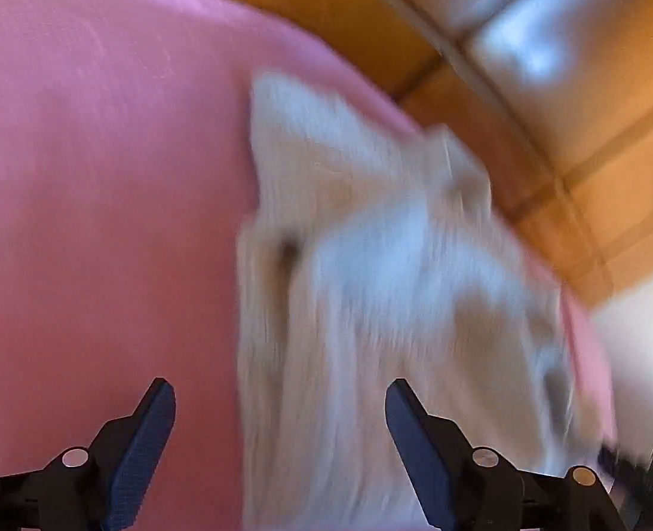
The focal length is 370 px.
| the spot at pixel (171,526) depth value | 0.095 meters |
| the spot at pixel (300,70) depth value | 0.344 meters |
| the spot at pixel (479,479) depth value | 0.068 meters |
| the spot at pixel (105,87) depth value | 0.173 meters |
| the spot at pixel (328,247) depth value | 0.181 meters |
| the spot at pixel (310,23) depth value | 0.405 meters |
